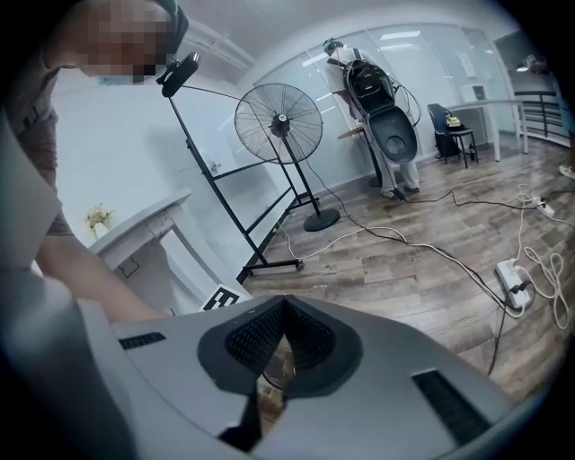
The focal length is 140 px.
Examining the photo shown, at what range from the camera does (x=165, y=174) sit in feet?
2.566

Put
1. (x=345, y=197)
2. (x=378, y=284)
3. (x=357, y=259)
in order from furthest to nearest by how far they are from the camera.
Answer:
(x=345, y=197)
(x=357, y=259)
(x=378, y=284)

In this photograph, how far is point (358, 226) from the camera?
105.4 cm

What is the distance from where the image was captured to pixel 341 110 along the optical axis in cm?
170.4

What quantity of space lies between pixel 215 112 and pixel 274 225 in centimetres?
143.3

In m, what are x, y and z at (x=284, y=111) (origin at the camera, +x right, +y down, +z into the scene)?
(-0.022, -1.018, 1.004)

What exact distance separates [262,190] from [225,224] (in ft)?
2.660

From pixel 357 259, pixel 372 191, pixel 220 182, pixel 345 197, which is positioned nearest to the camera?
pixel 357 259

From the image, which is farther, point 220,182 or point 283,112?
point 220,182

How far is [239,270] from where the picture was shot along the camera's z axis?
1.175 meters

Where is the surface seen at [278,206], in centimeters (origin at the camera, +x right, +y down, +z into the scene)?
(-12.1, -30.8, 206.9)

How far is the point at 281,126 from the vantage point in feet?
3.431

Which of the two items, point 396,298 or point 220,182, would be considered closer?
point 396,298

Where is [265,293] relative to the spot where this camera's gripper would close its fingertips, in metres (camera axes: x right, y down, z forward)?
(-0.145, 0.424, 0.801)

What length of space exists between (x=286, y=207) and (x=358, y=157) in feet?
4.959

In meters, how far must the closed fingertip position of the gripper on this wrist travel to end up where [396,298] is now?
0.668

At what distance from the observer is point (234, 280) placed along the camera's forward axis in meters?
0.483

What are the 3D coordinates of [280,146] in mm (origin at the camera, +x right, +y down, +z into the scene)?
(-56, -737, 1162)

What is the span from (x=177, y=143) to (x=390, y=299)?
1795 mm

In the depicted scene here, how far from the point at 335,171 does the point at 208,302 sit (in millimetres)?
2555

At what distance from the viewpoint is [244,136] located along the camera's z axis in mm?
1024

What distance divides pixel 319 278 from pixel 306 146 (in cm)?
107.6

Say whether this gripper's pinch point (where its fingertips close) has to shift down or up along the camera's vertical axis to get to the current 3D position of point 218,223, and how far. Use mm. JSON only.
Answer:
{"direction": "up", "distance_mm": 80}

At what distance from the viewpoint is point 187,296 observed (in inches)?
28.64

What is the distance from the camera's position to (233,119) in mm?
1125

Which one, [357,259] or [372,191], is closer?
[357,259]

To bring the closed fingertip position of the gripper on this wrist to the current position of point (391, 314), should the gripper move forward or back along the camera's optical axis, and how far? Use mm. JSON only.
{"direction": "forward", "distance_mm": 319}
